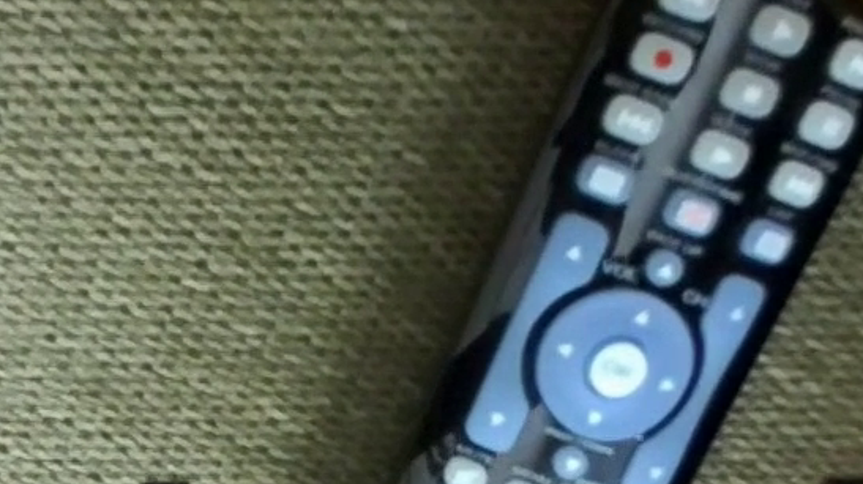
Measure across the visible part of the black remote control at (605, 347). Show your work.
Actual span ≈ 4.6 cm
Edge pixels: (487, 285), (727, 411)
Span in the image = √((727 - 487)² + (411 - 285)²) = 271 px
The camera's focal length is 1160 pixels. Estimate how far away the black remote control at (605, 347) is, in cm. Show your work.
Distance from the camera = focal length · actual span / span in the image = 1160 · 4.6 / 271 = 19.7 cm
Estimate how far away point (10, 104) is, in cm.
19.5
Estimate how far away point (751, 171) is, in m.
0.181
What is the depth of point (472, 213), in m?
0.201
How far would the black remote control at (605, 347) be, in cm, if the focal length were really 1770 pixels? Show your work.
Distance from the camera = focal length · actual span / span in the image = 1770 · 4.6 / 271 = 30.0 cm
